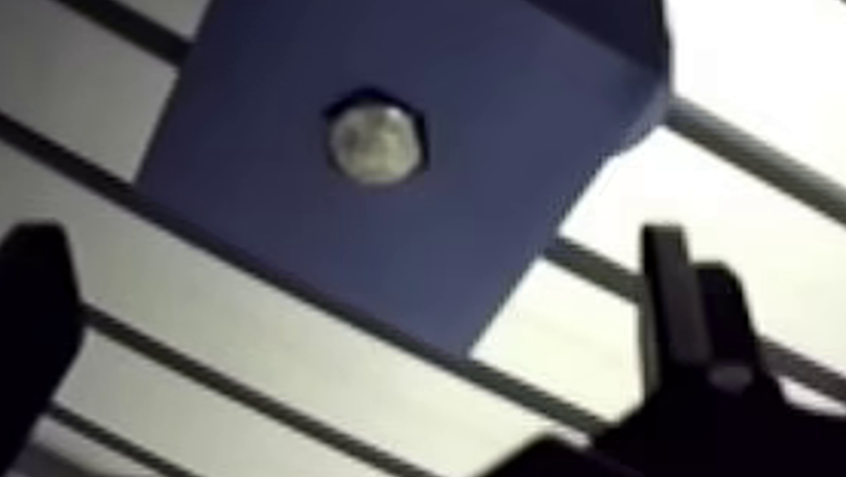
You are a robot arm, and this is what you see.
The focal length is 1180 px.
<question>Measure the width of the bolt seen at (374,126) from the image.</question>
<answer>1.7 cm</answer>
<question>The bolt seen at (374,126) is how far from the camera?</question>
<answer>About 20.2 cm from the camera.</answer>
